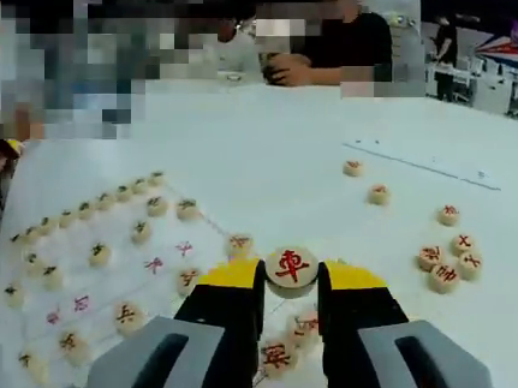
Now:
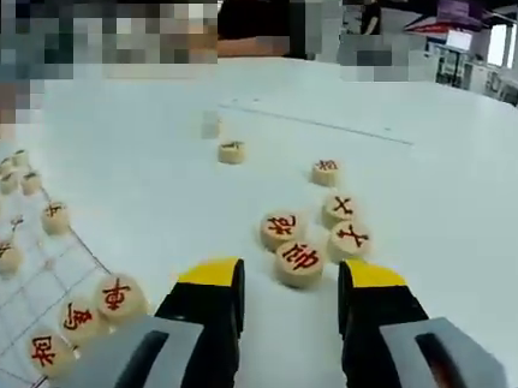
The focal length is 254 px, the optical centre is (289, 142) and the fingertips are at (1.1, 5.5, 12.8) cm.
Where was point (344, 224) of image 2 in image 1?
[466, 253]
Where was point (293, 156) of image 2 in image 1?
[424, 201]
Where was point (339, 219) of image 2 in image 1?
[463, 250]
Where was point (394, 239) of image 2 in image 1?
[502, 277]
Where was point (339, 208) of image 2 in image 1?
[462, 243]
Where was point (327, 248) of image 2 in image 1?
[458, 268]
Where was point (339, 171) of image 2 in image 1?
[459, 215]
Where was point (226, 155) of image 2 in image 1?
[376, 198]
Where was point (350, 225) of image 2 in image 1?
[470, 253]
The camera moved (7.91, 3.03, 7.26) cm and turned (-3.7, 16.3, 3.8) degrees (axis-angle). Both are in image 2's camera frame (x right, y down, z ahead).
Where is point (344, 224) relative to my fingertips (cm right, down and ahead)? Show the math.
Match in image 1: (466, 253)
Lens distortion: too large to triangulate
Depth by eye ~ 14.5 cm
Right of the camera ~ 3.3 cm
Down from the camera ~ 4.9 cm
Offset = (right, down, depth) - fingertips = (3.3, 4.9, 14.5) - (1.1, 5.5, 12.8) = (2.2, -0.6, 1.7) cm
Would the fingertips close on that exact spot? no
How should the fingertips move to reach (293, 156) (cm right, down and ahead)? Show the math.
Match in image 1: (424, 201)
Lens distortion: too large to triangulate
Depth by eye ~ 24.1 cm
Right of the camera = (x - centre x) * depth / focal length = (293 - 289) * 24.1 / 254 = 0.4 cm
Down from the camera = (y - centre y) * depth / focal length = (156 - 142) * 24.1 / 254 = 1.3 cm
Offset = (right, down, depth) - fingertips = (0.4, 1.3, 24.1) - (1.1, 5.5, 12.8) = (-0.7, -4.2, 11.3) cm
Would the fingertips close on that exact spot? no
